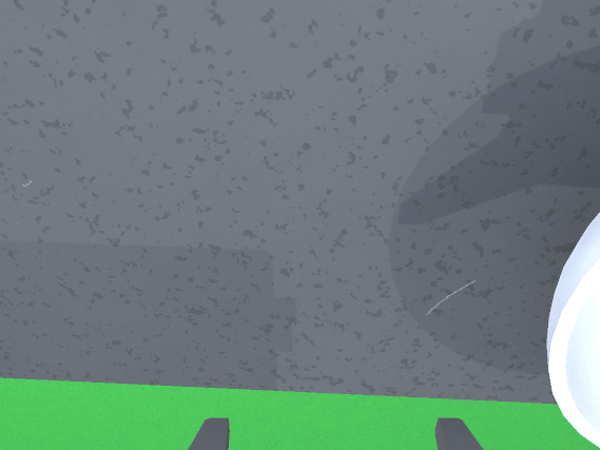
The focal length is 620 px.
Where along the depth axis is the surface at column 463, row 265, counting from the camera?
Estimated at 140 millimetres.

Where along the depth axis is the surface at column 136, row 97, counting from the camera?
Estimated at 118 millimetres.

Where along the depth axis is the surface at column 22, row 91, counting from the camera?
Estimated at 118 millimetres.

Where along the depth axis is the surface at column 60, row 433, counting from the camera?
Estimated at 1478 millimetres.

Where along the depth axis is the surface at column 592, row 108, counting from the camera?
Estimated at 116 millimetres.

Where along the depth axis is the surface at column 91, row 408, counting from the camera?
Estimated at 1415 millimetres.

